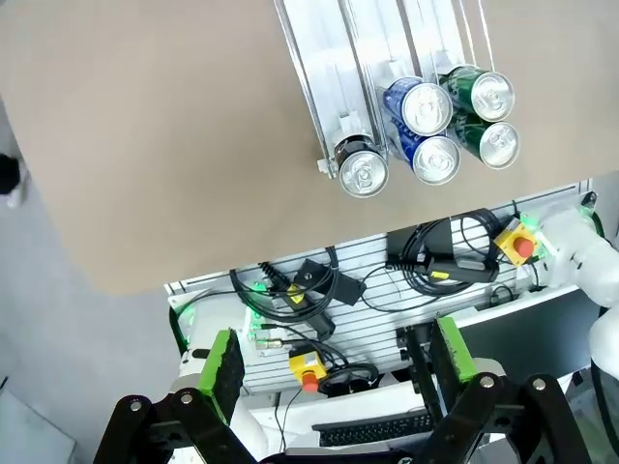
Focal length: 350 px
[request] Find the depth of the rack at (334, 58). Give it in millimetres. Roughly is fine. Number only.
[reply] 405
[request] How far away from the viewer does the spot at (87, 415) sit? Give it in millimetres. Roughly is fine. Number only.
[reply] 2460
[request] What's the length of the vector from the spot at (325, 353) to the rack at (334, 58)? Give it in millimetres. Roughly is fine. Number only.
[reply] 688
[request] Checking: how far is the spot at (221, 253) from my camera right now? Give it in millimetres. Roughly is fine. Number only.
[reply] 559
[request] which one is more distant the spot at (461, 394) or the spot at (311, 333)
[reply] spot at (311, 333)
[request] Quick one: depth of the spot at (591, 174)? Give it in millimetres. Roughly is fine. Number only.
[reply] 481
